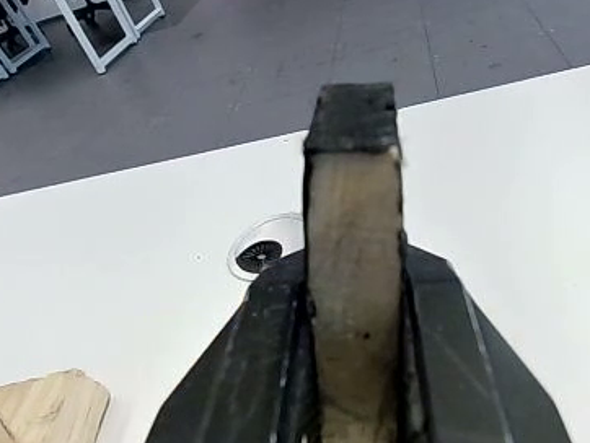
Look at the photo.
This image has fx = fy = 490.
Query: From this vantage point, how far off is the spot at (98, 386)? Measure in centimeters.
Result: Approximately 24.3 cm.
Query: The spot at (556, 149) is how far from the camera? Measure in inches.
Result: Approximately 10.8 in.
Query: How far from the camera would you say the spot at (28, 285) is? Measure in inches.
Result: Approximately 14.2 in.
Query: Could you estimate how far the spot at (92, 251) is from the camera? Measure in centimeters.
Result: Approximately 36.6 cm.
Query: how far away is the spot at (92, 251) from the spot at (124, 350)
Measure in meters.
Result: Approximately 0.112 m.
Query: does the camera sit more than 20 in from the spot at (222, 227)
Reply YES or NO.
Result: NO.
